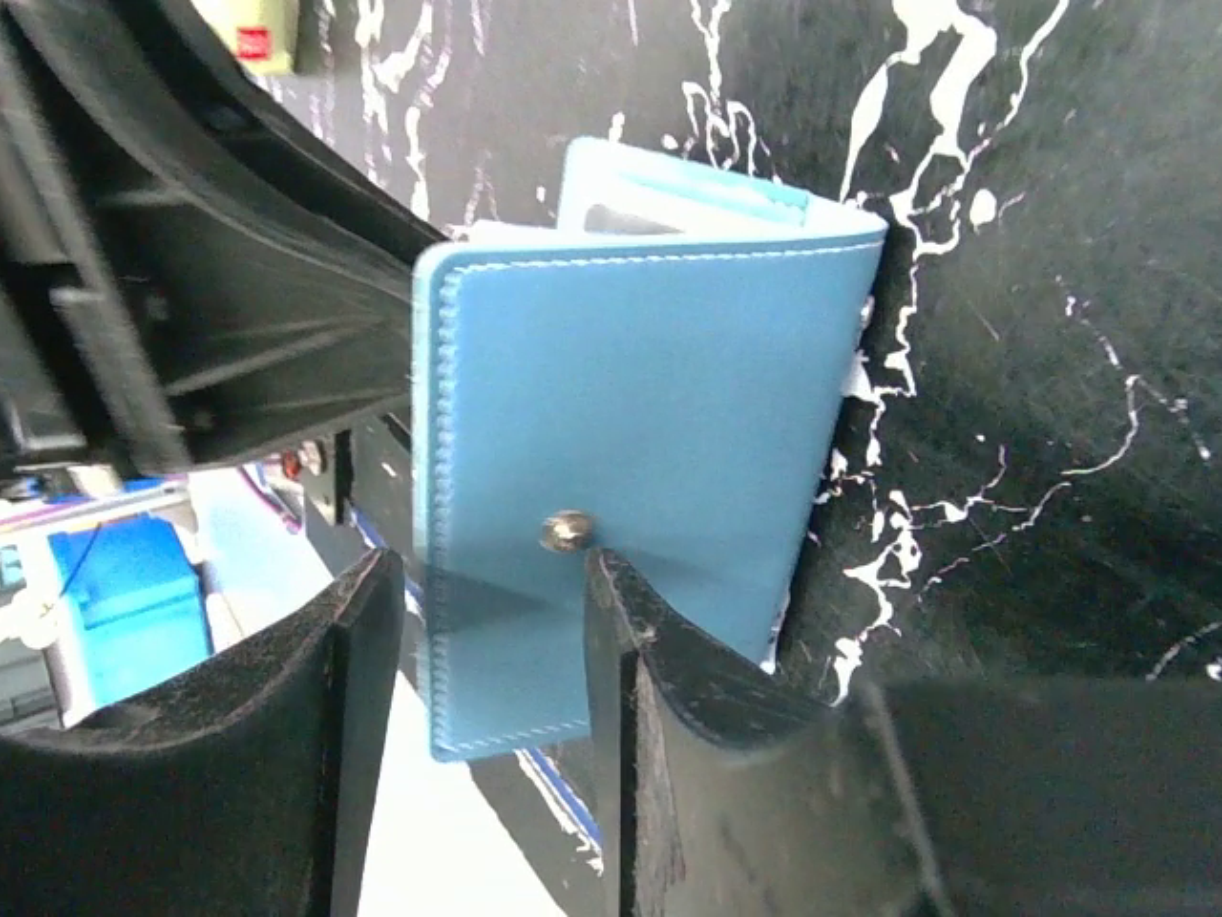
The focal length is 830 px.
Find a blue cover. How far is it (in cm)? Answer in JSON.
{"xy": [634, 358], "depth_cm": 13.6}
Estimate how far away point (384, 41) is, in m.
0.274
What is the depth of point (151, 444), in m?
0.174
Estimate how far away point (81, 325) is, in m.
0.154
